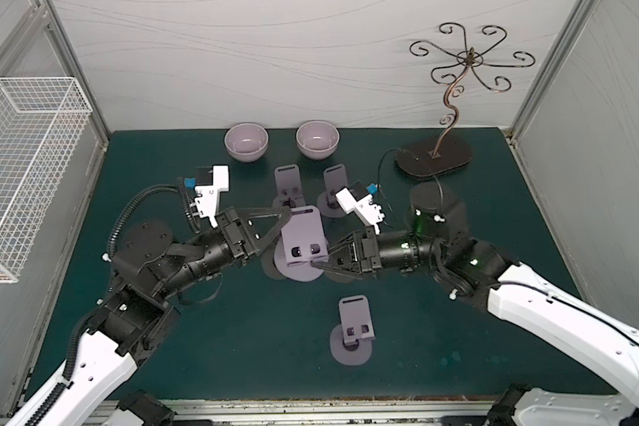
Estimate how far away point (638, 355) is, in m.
0.443
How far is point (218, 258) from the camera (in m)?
0.565
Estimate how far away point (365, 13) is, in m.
0.985
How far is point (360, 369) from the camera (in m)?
0.840
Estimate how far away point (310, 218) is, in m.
0.619
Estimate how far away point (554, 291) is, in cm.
51.5
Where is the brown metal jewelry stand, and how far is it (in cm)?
(425, 158), 116.5 cm
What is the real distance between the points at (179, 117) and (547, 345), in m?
1.012
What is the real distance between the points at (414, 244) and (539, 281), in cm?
15.8
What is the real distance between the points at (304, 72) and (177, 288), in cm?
73.8
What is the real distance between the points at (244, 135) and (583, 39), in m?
0.848
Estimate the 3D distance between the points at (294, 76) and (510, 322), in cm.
79.1
